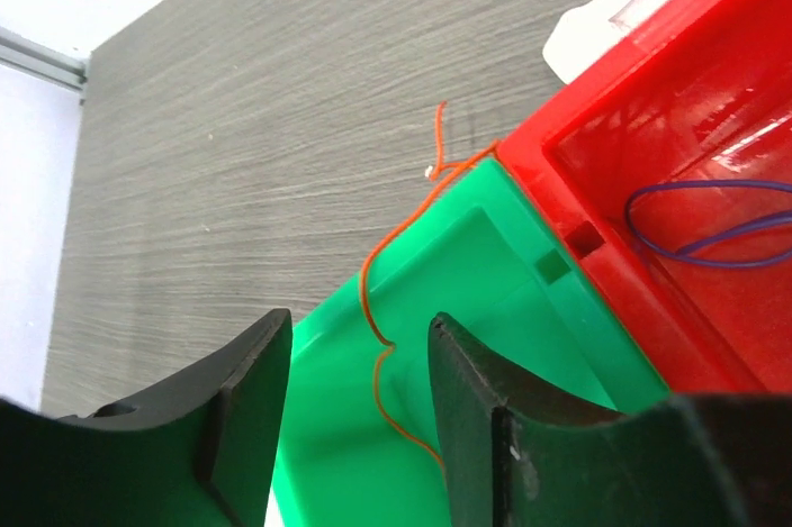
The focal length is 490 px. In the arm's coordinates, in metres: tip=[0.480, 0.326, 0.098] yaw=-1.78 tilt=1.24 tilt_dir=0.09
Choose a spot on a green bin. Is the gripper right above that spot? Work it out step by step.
Green bin: pixel (525, 326)
Going straight down, the gripper lands at: (474, 340)
Offset right in the image ≈ 0.024 m
Offset up in the image ≈ 0.004 m
Image right, in the arm's axes = (cos(yaw), sin(yaw)) = (cos(-1.78), sin(-1.78)) = (-0.208, -0.978)
Image up, in the arm's axes = (-sin(yaw), cos(yaw)) = (0.978, -0.208)
Move = offset right × image right + offset up × image up = 0.024 × (-0.208, -0.978) + 0.004 × (0.978, -0.208) = (-0.001, -0.024) m
Target = tip + move = (0.480, 0.326) + (-0.001, -0.024) = (0.479, 0.302) m
Length of the move = √((-0.001)² + (-0.024)²) = 0.024 m
Lined up (within 0.02 m)? 0.024 ≥ 0.02, so no
